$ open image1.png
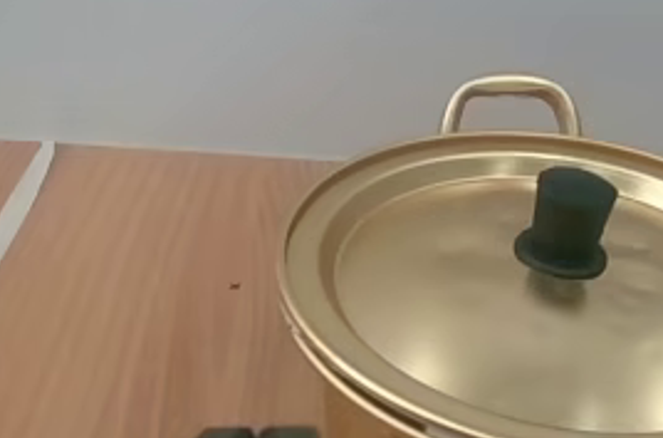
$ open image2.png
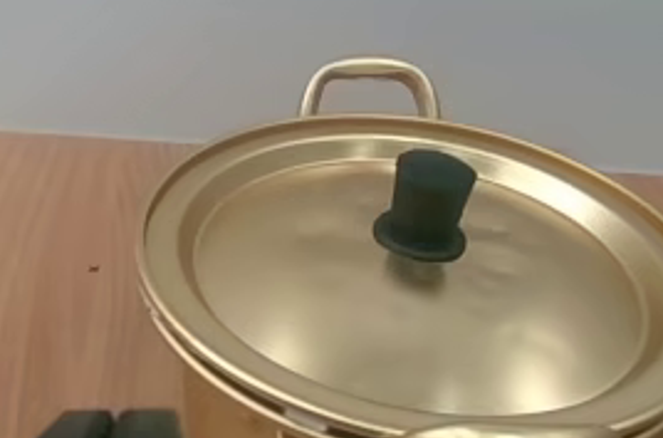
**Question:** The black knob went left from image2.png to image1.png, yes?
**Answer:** No

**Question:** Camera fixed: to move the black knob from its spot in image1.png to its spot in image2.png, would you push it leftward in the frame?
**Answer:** Yes

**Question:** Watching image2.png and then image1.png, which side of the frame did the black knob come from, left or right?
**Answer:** Left

